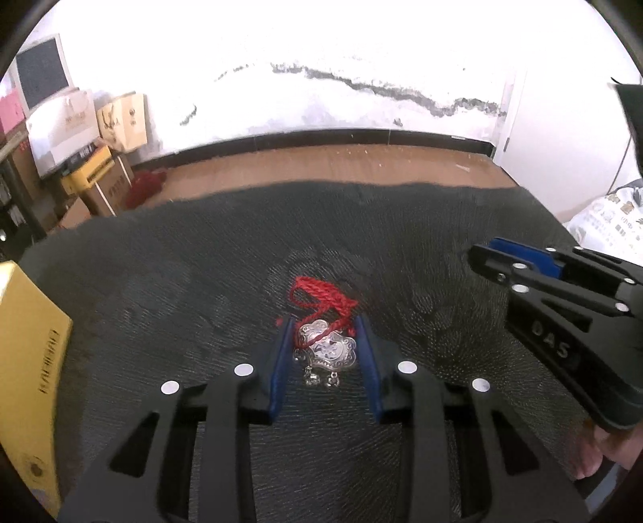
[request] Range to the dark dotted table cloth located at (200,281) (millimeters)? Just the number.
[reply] 207
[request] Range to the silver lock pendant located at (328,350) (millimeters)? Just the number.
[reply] 113
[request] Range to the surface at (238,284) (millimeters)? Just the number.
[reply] 204
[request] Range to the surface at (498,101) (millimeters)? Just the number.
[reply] 1067
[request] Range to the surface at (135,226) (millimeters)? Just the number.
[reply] 266
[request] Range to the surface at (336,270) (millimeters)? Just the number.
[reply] 213
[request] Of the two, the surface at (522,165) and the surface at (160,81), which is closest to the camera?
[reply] surface at (160,81)
